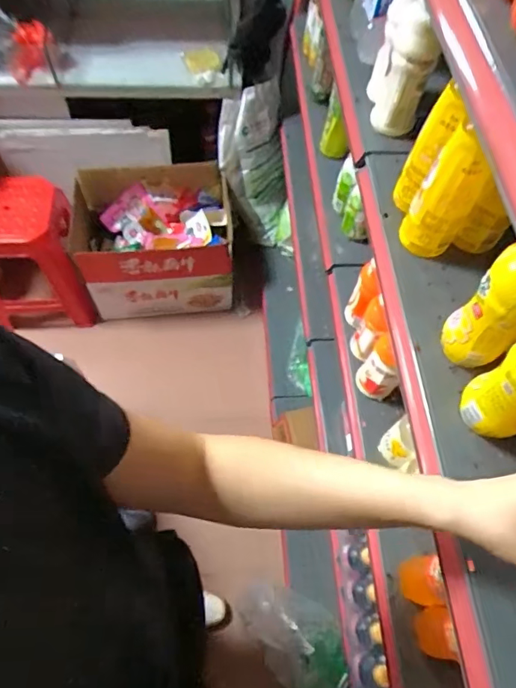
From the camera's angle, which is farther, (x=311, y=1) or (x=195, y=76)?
(x=195, y=76)

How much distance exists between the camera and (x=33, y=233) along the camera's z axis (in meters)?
1.552

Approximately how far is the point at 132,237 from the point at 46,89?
57.1cm

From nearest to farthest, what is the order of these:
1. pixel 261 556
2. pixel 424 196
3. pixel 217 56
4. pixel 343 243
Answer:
1. pixel 424 196
2. pixel 343 243
3. pixel 261 556
4. pixel 217 56

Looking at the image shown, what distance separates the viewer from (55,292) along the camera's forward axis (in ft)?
5.697

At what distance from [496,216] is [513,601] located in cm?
42.8

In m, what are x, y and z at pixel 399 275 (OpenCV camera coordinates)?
(0.208, -0.101, 0.701)

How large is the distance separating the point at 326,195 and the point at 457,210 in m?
0.573

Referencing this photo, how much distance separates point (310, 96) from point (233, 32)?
1.897ft

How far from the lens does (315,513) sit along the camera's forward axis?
1.398 feet

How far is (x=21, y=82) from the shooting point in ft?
5.146

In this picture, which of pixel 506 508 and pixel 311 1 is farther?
pixel 311 1

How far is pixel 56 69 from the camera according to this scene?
1.598 m

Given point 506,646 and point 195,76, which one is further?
point 195,76

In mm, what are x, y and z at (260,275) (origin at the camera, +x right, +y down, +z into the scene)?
(11, -292, 2014)

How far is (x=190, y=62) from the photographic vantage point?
169.6cm

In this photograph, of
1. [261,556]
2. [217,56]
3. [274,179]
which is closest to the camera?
[261,556]

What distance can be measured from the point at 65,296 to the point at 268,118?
0.992 meters

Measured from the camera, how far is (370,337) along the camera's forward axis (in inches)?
31.75

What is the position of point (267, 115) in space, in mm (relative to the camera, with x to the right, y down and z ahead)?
(34, -829, 1724)

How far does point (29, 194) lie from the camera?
1607mm

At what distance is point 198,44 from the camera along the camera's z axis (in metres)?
1.627

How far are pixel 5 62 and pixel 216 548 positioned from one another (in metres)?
1.707
